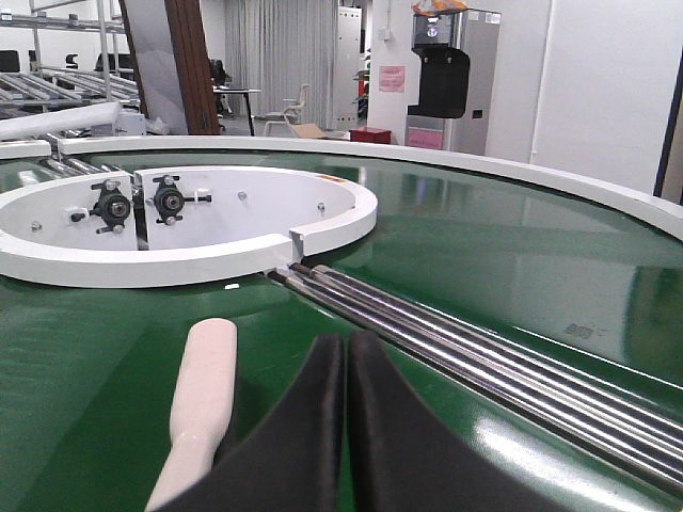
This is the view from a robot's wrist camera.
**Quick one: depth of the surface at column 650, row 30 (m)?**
It's about 2.933m away.

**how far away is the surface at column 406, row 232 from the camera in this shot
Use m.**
Close to 0.888m.

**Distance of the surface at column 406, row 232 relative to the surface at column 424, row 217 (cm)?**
roughly 10.5cm

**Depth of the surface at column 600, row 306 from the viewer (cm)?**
Roughly 61.7cm from the viewpoint.

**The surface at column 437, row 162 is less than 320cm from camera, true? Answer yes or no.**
yes

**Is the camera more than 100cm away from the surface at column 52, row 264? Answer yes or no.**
no

